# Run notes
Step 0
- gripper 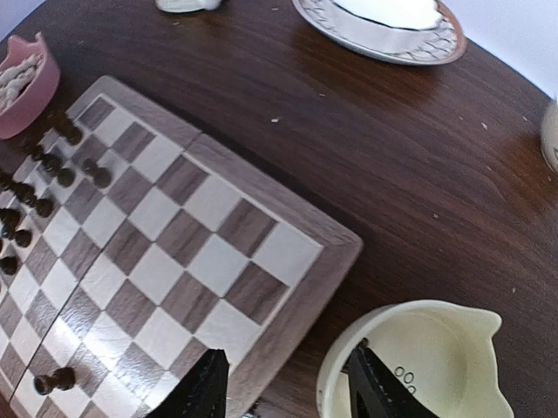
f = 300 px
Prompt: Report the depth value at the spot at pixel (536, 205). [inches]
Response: 9.1

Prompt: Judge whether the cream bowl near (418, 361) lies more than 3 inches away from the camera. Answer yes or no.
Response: Yes.

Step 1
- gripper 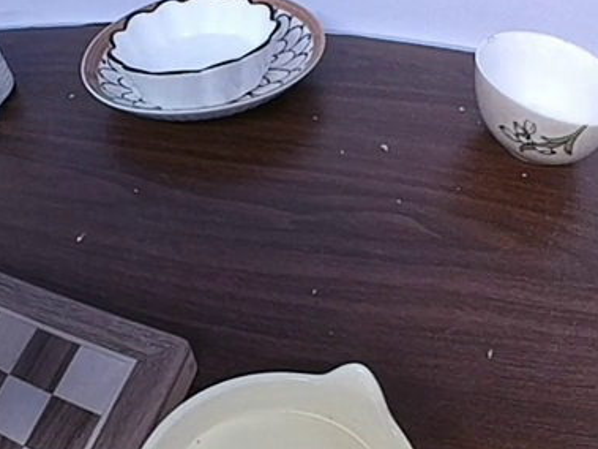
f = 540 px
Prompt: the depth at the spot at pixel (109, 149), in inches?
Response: 15.6

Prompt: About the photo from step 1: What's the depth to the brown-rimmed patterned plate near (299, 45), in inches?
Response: 16.3

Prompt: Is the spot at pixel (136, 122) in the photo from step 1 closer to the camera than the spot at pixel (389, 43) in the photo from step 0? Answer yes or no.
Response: No.

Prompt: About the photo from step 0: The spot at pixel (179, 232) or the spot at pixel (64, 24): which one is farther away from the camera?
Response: spot at pixel (64, 24)

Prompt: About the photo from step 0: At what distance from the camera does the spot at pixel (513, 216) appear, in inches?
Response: 8.9

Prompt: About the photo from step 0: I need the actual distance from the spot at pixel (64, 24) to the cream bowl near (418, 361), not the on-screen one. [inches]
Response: 24.1

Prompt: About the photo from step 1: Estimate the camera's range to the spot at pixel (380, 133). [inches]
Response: 15.9

